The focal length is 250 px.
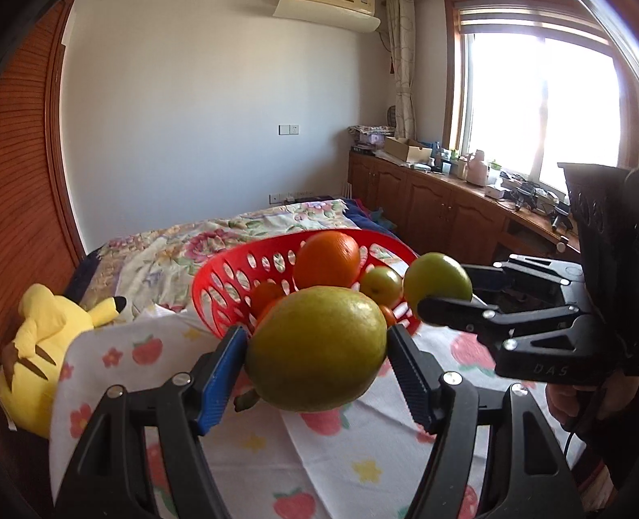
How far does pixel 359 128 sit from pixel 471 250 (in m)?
1.32

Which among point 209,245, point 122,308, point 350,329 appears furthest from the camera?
point 209,245

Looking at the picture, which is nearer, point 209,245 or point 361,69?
point 209,245

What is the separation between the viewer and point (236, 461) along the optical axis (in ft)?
0.52

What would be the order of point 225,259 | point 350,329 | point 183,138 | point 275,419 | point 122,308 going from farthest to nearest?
point 183,138 > point 122,308 > point 225,259 > point 275,419 > point 350,329

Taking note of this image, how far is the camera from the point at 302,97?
1.71 metres

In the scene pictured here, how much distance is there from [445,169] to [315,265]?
1680 millimetres

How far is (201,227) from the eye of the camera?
1.15 metres

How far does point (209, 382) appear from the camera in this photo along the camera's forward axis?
0.232 feet

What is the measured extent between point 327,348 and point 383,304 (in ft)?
0.58

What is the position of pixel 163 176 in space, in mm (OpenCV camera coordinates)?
(-1194, -642, 1567)

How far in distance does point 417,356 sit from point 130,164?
6.889 feet

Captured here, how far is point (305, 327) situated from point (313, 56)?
7.302ft

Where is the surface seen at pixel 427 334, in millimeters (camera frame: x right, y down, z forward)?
(148, 102, 306)

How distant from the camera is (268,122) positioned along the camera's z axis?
1.73 metres

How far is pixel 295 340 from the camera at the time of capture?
8.9 centimetres

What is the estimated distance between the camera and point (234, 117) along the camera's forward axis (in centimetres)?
158.8

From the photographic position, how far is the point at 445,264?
0.15 m

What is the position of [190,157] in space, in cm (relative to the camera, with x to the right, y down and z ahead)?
(-98.3, -78.1, 160.1)

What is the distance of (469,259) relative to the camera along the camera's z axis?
4.203 feet

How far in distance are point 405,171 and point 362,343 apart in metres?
1.75

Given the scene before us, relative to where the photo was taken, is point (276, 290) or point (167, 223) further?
point (167, 223)

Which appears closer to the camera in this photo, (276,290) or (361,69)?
(276,290)
